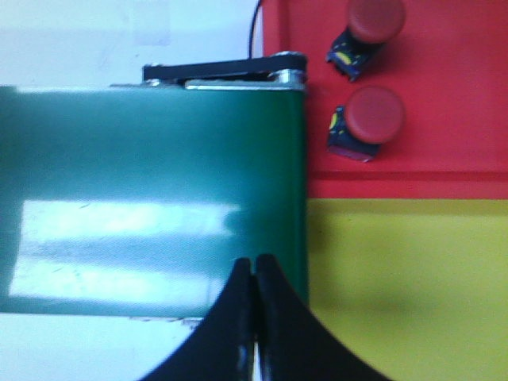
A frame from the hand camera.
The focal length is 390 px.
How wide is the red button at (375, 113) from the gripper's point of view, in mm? 37mm
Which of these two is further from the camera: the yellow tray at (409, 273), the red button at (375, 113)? The yellow tray
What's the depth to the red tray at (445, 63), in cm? 33.4cm
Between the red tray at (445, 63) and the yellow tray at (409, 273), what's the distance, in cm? 17.9cm
